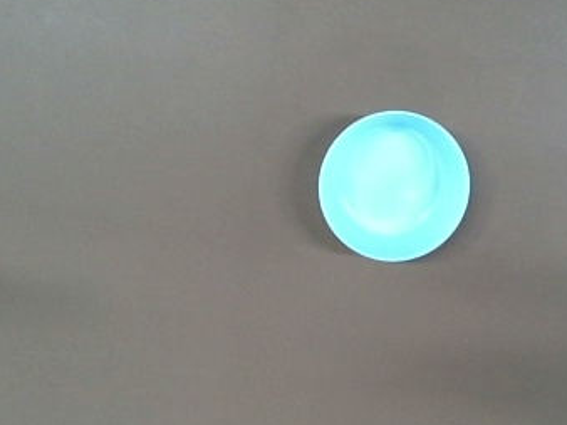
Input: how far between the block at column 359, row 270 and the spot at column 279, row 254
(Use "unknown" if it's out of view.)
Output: unknown
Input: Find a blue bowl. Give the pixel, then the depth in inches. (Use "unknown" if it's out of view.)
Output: column 393, row 185, 21.7 in
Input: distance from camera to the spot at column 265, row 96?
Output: Somewhere near 21.5 in.
